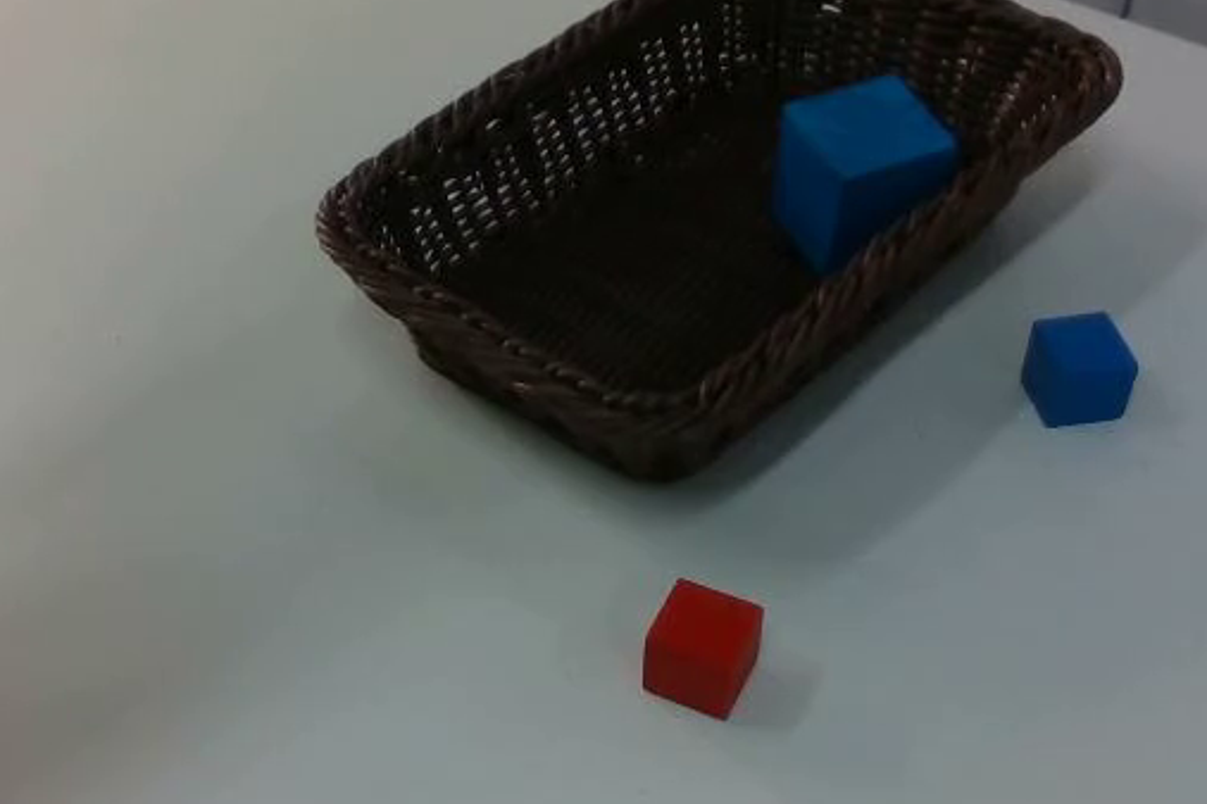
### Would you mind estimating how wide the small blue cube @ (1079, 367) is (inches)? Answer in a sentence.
To fit around the small blue cube @ (1079, 367), the fingers should spread 1.6 inches.

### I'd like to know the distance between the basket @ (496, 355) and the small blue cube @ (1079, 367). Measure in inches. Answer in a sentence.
The basket @ (496, 355) and the small blue cube @ (1079, 367) are 8.2 inches apart.

